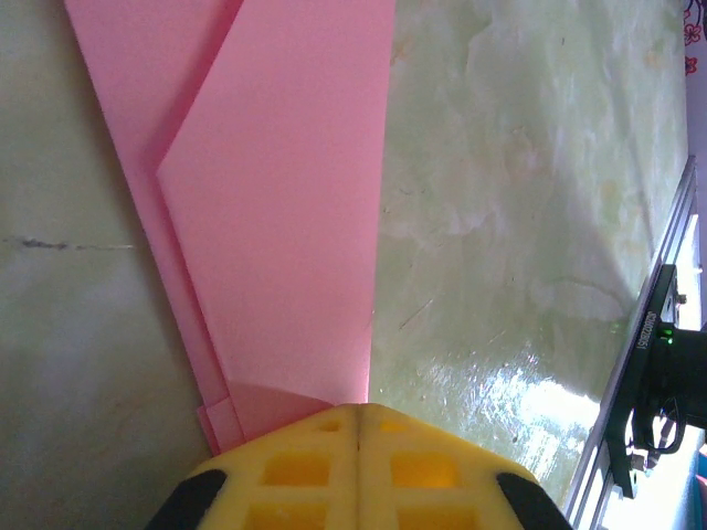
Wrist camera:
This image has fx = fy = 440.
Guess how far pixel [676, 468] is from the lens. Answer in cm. Roughly 48.4 centimetres.
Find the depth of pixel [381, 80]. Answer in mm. I'd estimate 101 millimetres.
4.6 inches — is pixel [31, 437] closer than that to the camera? yes
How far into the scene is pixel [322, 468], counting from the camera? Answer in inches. Approximately 2.8 inches.
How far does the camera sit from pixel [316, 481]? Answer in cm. 7.2 centimetres or so.
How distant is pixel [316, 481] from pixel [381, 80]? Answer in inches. My estimate is 3.4 inches.
